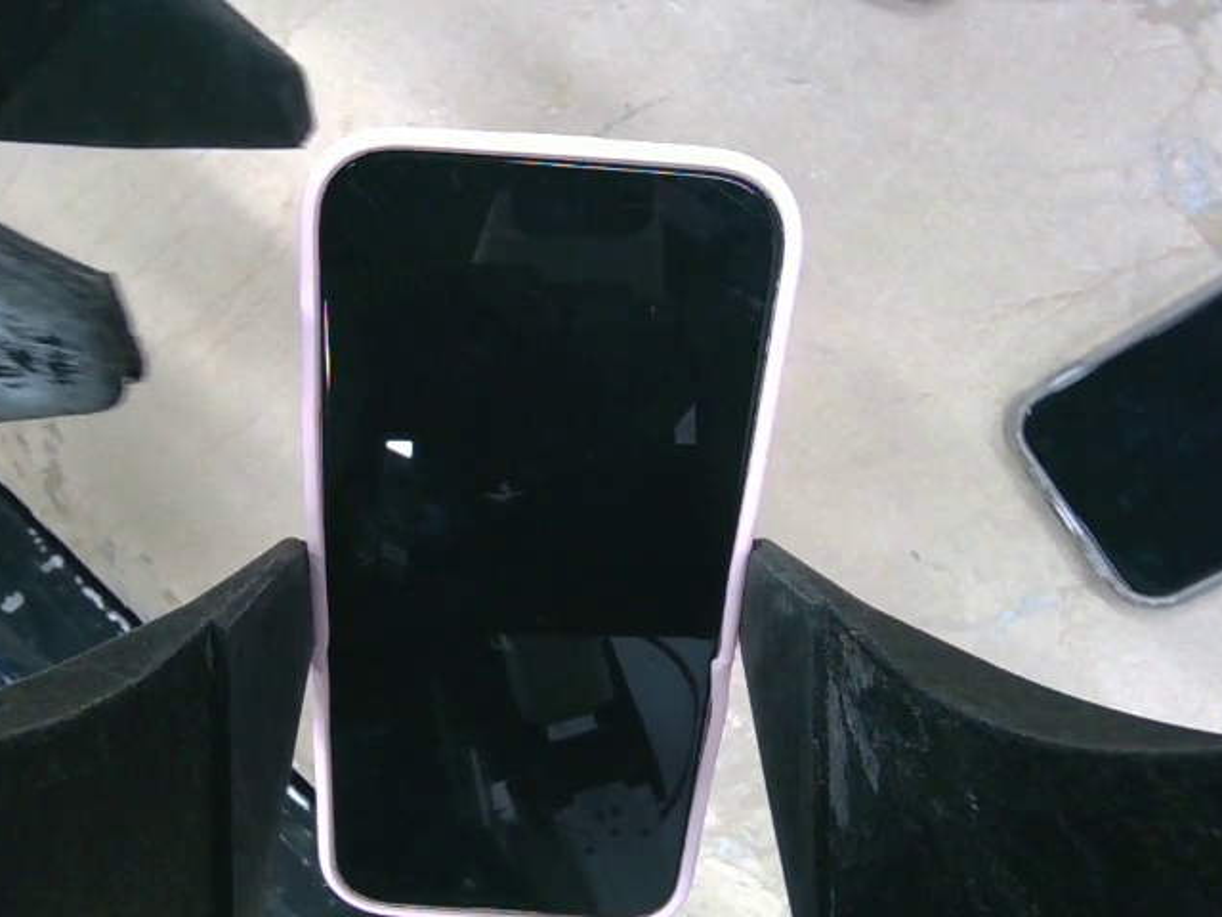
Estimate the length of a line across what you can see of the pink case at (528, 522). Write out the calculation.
True size ≈ 7.3 cm
Edges: (308, 522), (755, 522)
Size in the image = 755 - 308 = 447 px
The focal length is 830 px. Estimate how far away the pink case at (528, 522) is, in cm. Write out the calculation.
Depth = focal length · true size / size in the image = 830 · 7.3 / 447 = 13.6 cm
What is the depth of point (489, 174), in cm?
11.8
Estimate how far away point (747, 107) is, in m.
0.26
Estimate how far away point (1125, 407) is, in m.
0.24
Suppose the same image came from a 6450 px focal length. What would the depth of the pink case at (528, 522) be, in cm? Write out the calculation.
Depth = focal length · true size / size in the image = 6450 · 7.3 / 447 = 105.3 cm
